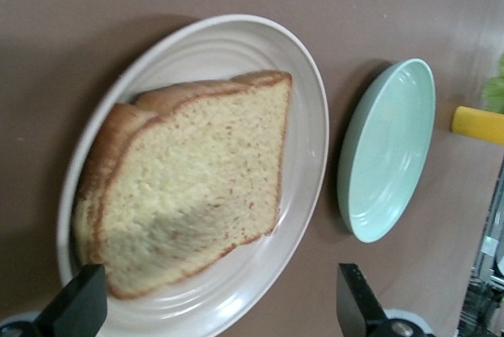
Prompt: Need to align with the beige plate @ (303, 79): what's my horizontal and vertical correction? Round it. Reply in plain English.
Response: Jog 2 in to the right and 3 in up.

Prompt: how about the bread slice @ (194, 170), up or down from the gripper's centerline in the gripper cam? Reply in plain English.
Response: The gripper should go up.

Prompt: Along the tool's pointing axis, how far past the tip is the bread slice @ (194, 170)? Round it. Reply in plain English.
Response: Approximately 2 in.

